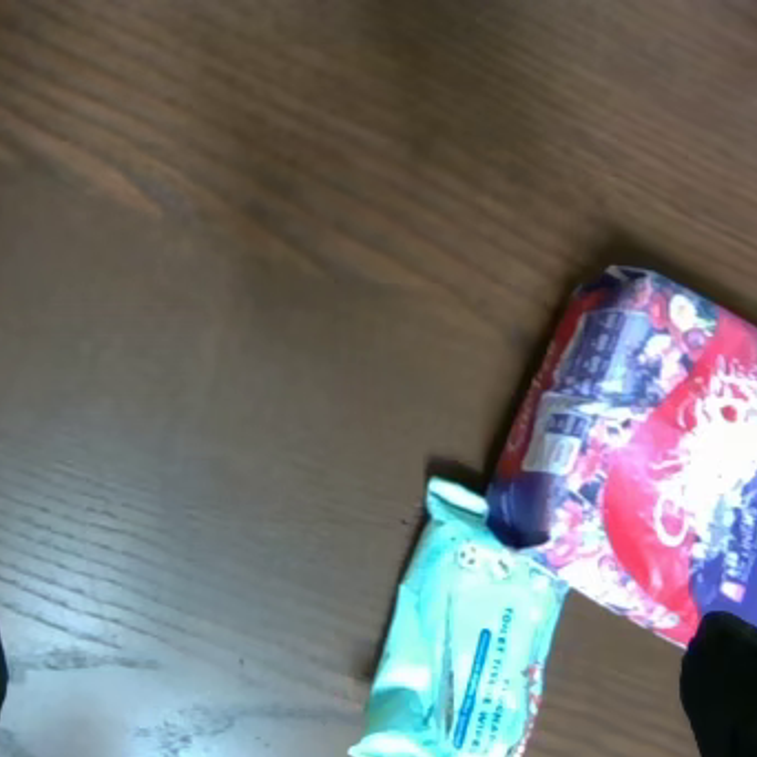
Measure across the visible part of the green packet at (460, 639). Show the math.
Real span ≈ 6.5 cm
Edges: (393, 620), (544, 664)
Span in pixels = √((544 − 393)² + (664 − 620)²) = 157 px
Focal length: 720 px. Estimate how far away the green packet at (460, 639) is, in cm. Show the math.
Distance from the camera = focal length × real span ÷ span in pixels = 720 × 6.5 ÷ 157 = 29.8 cm
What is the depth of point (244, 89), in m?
0.31
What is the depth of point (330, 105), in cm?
31.3
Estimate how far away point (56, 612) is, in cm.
30.2
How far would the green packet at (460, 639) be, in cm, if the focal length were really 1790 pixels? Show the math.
Distance from the camera = focal length × real span ÷ span in pixels = 1790 × 6.5 ÷ 157 = 74.1 cm
